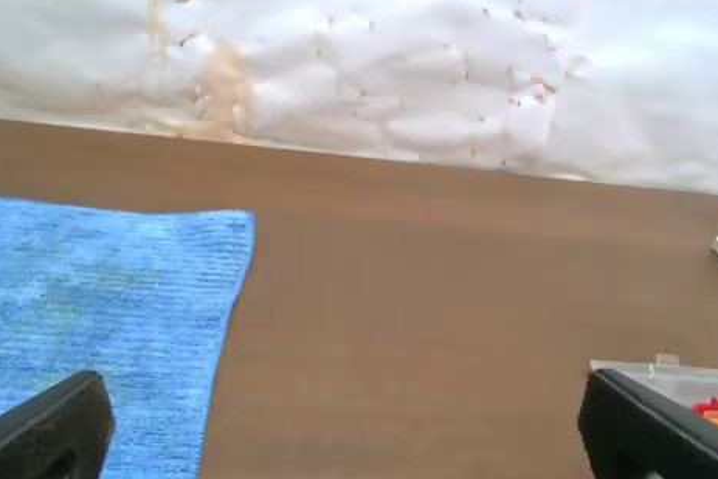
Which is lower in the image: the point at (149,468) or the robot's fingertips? The point at (149,468).
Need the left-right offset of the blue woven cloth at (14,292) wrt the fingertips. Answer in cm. Left: 23.7 centimetres.
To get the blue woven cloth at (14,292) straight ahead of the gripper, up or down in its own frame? Down.
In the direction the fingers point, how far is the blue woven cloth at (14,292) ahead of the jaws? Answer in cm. 20.3 centimetres.
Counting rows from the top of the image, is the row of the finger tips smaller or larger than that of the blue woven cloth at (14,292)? Larger.
